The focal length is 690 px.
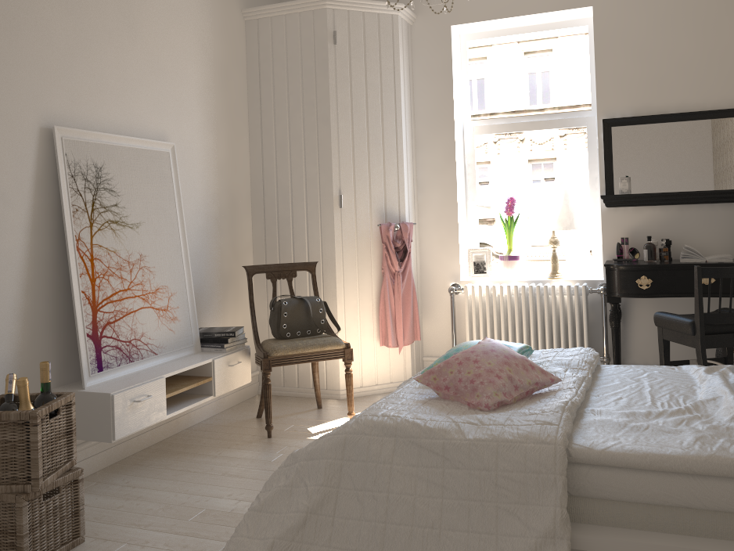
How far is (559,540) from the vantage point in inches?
73.5

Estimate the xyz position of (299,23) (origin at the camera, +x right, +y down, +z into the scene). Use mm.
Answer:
(-445, -1653, 4406)

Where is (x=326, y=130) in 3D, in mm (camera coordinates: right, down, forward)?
(-260, -936, 4394)

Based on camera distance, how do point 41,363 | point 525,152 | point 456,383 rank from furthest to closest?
1. point 525,152
2. point 41,363
3. point 456,383

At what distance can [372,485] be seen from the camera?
212cm

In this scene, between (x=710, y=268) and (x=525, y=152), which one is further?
(x=525, y=152)

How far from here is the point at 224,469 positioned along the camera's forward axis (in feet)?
10.9

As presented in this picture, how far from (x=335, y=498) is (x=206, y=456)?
1.56 meters

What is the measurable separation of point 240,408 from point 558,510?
2.83 m

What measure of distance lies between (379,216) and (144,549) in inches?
101

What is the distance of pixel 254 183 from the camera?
182 inches

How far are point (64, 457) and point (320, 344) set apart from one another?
1561 mm

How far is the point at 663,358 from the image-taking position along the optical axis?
12.1 feet

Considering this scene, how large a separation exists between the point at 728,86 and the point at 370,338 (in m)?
2.72

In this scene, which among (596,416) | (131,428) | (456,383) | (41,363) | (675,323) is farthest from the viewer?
(675,323)

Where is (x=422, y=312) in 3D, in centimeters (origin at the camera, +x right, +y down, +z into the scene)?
(40, 26, 495)

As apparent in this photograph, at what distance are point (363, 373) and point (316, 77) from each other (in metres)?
1.95

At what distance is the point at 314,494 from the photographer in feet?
7.03

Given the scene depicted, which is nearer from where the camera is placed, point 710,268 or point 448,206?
point 710,268

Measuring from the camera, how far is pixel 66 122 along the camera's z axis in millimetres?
3147

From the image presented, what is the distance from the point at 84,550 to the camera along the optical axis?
8.43 ft

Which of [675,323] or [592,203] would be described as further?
[592,203]

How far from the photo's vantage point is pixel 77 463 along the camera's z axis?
3.25 meters
